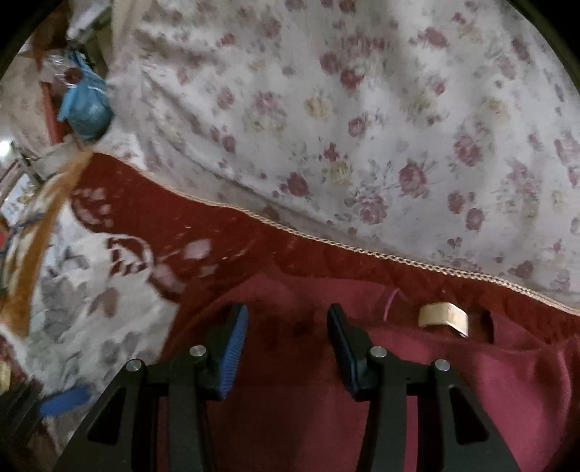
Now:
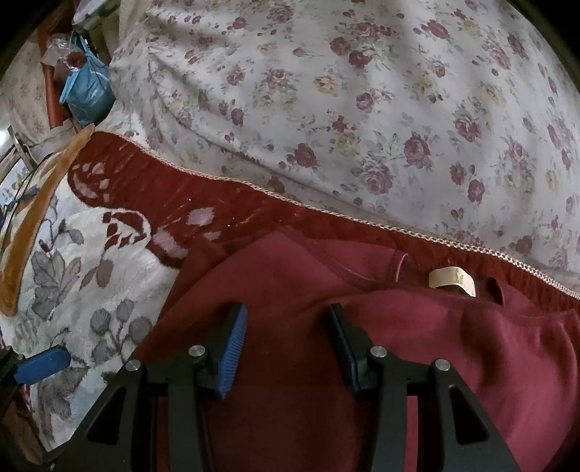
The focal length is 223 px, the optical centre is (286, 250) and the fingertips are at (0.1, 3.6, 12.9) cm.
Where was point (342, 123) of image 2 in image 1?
[334, 151]
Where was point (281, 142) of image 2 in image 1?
[273, 170]
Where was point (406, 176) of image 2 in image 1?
[401, 206]
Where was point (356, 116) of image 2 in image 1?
[348, 143]
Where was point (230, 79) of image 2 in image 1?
[220, 102]
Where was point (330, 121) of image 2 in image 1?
[321, 149]
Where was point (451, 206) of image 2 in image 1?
[448, 236]
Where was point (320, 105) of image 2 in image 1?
[311, 132]
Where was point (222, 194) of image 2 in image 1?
[218, 222]
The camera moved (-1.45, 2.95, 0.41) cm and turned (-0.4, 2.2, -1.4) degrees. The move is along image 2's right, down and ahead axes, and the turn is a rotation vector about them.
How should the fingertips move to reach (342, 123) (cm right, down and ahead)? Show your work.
In image 1: (334, 151)
Lens distortion: too large to triangulate
Depth by eye ≈ 17.8 cm
Right of the camera ≈ 5.2 cm
Down from the camera ≈ -11.7 cm
From the fingertips = (right, down, depth) − fingertips = (5.2, -11.7, 17.8) − (0.1, 3.6, 12.9) = (5.1, -15.3, 4.9) cm
Between the fingers? no
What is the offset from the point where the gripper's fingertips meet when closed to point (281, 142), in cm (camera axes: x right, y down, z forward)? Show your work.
In image 1: (273, 170)
Lens distortion: too large to triangulate
Depth by eye ≈ 21.4 cm
Right of the camera ≈ -0.5 cm
Down from the camera ≈ -11.3 cm
From the fingertips = (right, down, depth) − fingertips = (-0.5, -11.3, 21.4) − (0.1, 3.6, 12.9) = (-0.6, -14.9, 8.5) cm
Between the fingers? no
